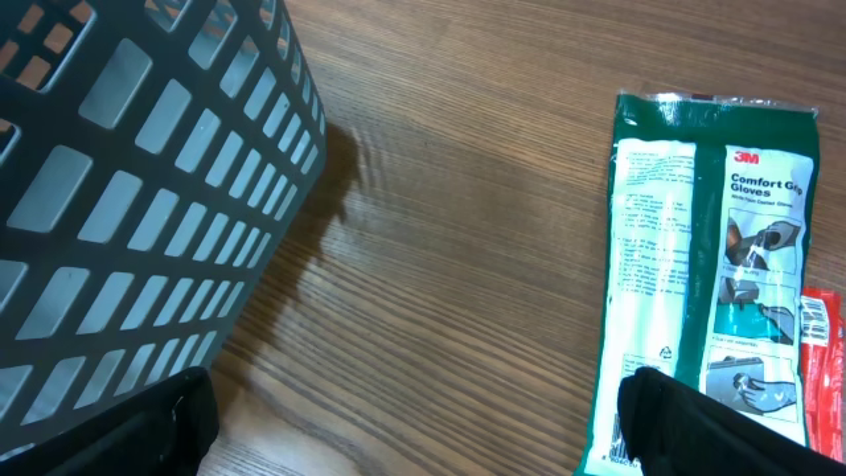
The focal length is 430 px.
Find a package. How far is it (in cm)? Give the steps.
Pixel: (715, 164)
Endpoints: (605, 283), (799, 292)
Span in pixels = √((799 - 605)² + (292 - 283)²) = 194 px
Real span ≈ 12.6 cm
Depth = focal length × real span / span in pixels = 430 × 12.6 / 194 = 27.9 cm
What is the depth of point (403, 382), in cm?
31.0
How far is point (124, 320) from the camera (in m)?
0.181
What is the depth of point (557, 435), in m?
0.294
